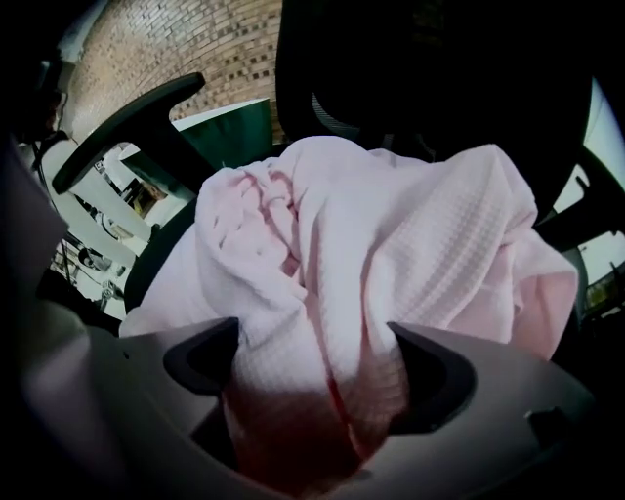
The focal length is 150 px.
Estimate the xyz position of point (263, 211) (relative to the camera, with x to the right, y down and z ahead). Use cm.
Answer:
(-4.1, -3.2, 11.9)

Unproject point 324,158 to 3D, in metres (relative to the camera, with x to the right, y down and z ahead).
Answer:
(0.012, -0.088, 0.129)

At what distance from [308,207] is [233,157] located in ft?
3.375

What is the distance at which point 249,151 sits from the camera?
0.837 meters

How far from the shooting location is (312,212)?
0.111 meters

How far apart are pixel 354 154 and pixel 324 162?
0.036 metres

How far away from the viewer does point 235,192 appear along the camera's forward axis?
4.67 inches

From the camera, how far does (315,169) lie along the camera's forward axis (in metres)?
0.125

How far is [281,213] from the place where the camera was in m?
0.114

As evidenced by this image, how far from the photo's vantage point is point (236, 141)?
2.383 ft

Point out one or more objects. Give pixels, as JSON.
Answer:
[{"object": "pink waffle-knit garment", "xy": [391, 226]}]

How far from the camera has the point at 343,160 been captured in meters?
0.129

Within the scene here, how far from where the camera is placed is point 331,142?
0.447ft
